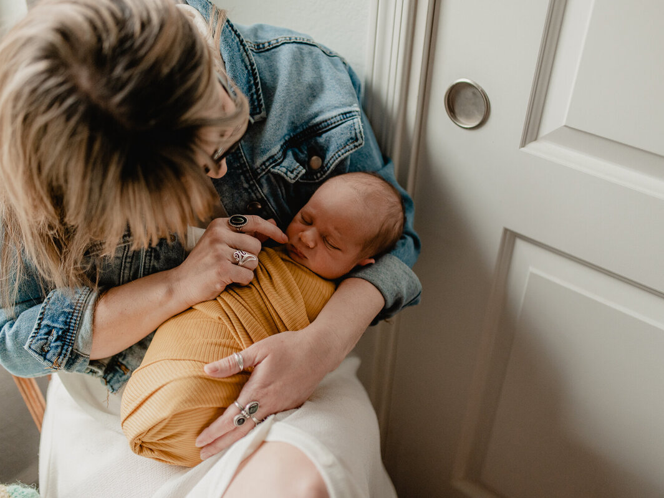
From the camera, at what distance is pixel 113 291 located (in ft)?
2.66

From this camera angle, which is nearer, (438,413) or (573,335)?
(573,335)

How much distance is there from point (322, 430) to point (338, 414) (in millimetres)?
60

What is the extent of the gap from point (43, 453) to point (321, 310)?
1.75 ft

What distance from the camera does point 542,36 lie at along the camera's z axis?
2.48ft

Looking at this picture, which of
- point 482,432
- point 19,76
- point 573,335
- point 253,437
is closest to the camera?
point 19,76

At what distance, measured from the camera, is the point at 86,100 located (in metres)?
0.52

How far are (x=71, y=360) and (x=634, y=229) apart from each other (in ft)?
2.62

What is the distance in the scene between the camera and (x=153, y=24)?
548 mm

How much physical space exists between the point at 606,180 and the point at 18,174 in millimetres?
715

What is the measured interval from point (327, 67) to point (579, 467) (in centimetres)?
82

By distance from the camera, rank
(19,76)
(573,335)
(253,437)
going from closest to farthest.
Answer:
(19,76)
(253,437)
(573,335)

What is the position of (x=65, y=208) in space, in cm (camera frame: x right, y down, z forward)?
(-29, -4, 61)

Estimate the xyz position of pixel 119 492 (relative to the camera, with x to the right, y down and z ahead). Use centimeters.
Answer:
(-31, 35, 82)

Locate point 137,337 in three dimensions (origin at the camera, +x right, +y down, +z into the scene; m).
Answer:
(-0.28, 0.13, 0.81)

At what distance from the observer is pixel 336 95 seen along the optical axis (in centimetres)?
88

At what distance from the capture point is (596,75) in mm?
733

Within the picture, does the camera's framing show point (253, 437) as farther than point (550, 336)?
No

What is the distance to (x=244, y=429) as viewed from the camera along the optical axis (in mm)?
731

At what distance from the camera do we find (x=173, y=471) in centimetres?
81

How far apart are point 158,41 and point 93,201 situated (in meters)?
0.17

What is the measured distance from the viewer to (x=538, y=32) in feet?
2.48

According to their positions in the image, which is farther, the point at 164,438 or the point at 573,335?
the point at 573,335
